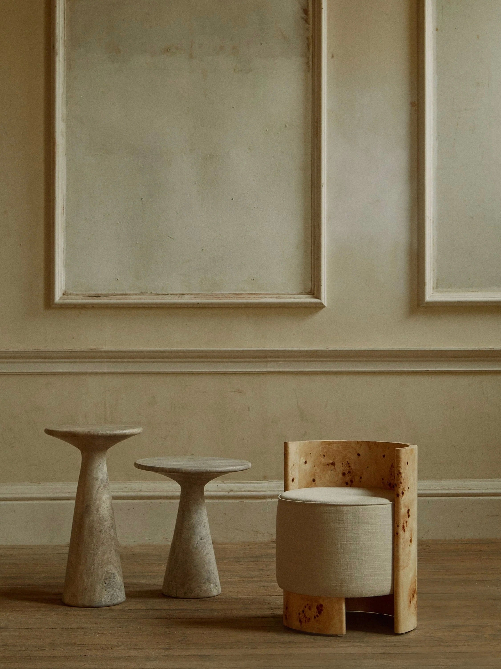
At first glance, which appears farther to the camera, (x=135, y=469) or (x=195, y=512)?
(x=135, y=469)

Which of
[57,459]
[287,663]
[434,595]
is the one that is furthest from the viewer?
[57,459]

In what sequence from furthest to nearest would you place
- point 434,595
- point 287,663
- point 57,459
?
point 57,459
point 434,595
point 287,663

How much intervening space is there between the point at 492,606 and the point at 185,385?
5.44ft

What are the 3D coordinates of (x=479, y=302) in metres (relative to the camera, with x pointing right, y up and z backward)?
(1.10, 0.16, -3.33)

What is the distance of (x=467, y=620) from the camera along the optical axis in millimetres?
2145

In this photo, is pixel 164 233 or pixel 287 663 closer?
pixel 287 663

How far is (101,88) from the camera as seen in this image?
3.32 metres

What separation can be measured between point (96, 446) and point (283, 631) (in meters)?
0.87

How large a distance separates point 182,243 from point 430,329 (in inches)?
50.1

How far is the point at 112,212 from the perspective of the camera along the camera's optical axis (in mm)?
3316

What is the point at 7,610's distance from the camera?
2.24 meters

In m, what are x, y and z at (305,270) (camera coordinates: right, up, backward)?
(0.27, 0.31, -3.35)

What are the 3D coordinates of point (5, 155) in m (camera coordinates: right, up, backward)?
(-1.18, 0.86, -3.31)

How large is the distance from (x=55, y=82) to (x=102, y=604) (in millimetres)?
2353

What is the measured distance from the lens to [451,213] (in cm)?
337

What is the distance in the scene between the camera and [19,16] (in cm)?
332

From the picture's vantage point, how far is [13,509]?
322 centimetres

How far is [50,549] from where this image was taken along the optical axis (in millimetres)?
3119

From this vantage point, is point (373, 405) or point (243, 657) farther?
point (373, 405)

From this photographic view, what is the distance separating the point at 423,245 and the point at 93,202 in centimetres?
160

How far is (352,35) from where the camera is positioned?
3373 mm

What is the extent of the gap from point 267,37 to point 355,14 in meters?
0.45
